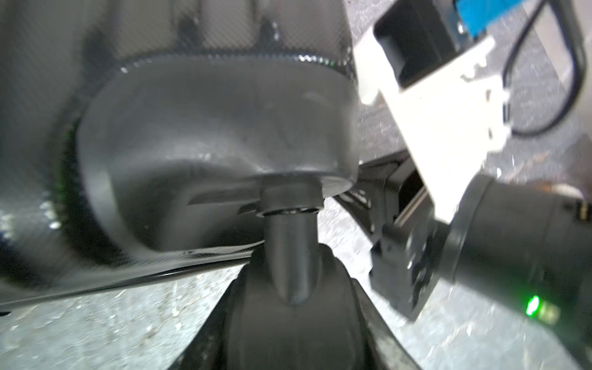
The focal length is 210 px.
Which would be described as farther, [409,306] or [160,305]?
[160,305]

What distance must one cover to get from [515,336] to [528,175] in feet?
0.683

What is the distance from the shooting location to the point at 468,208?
3.47 inches

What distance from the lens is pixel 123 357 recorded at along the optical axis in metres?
0.215

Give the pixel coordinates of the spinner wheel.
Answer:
[294,320]

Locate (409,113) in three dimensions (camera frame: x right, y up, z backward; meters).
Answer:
(0.052, 0.028, -0.094)

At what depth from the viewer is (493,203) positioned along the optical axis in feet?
0.275

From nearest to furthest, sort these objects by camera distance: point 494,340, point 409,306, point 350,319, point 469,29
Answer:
point 350,319, point 469,29, point 409,306, point 494,340

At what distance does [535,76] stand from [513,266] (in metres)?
0.467

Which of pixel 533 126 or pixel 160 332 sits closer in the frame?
pixel 160 332

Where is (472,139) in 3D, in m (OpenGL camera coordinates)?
(0.081, 0.017, -0.094)

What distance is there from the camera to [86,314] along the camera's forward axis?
22.0 centimetres

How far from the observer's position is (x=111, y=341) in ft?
0.713

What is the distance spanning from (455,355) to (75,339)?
1.378 feet

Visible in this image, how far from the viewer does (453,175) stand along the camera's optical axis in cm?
9.2

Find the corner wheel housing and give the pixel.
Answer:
[208, 128]

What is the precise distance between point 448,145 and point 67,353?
372mm

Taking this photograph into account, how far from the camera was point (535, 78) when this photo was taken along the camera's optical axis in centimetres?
35.0

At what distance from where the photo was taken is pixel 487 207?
0.085 metres
